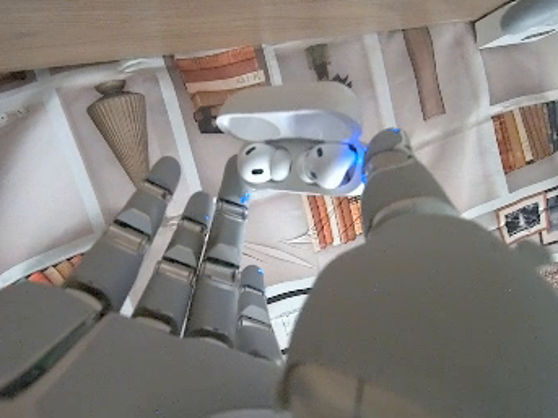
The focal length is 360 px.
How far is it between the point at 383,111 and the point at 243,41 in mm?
263

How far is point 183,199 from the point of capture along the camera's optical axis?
0.54m

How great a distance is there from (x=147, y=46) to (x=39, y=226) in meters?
0.27

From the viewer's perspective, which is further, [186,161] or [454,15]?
[454,15]

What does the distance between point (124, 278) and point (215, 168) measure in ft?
1.47

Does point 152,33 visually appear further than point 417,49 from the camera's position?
No

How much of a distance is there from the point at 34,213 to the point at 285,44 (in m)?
0.43

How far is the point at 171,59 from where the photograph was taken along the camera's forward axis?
0.53 metres

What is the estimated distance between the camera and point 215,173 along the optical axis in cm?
54.8

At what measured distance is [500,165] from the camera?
74.1cm

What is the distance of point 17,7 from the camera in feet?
1.09

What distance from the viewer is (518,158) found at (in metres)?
0.76

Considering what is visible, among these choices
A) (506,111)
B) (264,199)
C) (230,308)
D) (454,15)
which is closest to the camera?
(230,308)

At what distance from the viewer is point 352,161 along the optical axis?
13.1 cm

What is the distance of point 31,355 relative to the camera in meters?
0.06

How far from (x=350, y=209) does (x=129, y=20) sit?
41.0 cm

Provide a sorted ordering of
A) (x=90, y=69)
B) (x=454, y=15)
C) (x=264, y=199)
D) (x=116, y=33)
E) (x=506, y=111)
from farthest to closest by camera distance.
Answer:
(x=506, y=111), (x=454, y=15), (x=264, y=199), (x=90, y=69), (x=116, y=33)

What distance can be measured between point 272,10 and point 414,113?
1.060ft

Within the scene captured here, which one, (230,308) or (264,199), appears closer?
(230,308)

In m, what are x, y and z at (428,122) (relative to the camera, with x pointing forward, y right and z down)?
(0.691, 0.259, -0.135)

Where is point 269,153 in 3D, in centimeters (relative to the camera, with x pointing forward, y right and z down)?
(13.7, -0.4, -1.8)

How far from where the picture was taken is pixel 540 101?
784 mm

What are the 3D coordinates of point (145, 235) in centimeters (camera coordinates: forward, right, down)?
(13.2, -5.1, 0.9)
